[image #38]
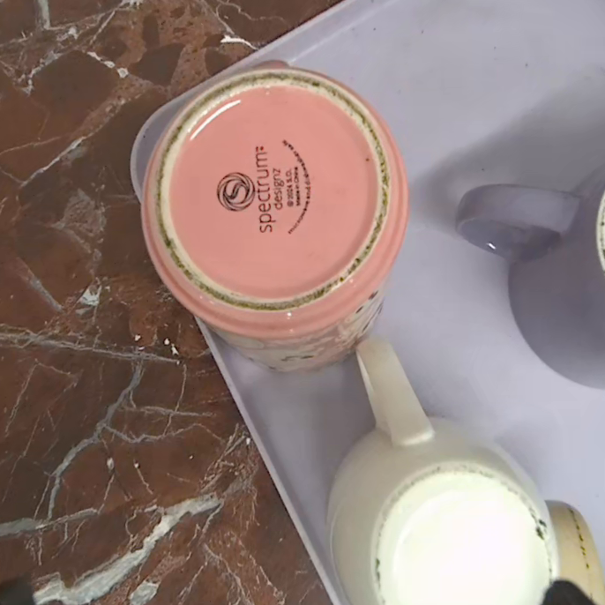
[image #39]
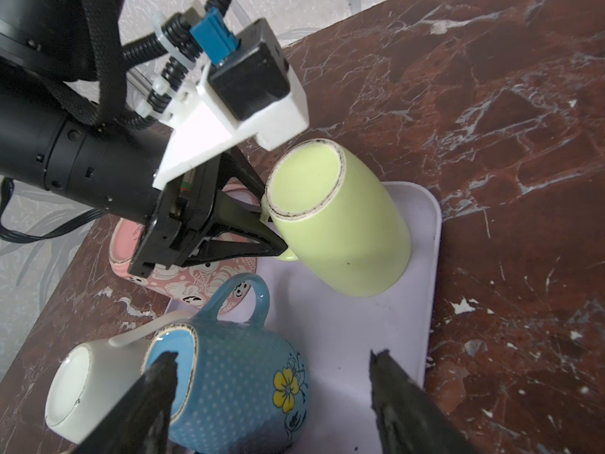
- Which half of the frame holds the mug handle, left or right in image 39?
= left
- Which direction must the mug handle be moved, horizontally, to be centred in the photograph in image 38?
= left
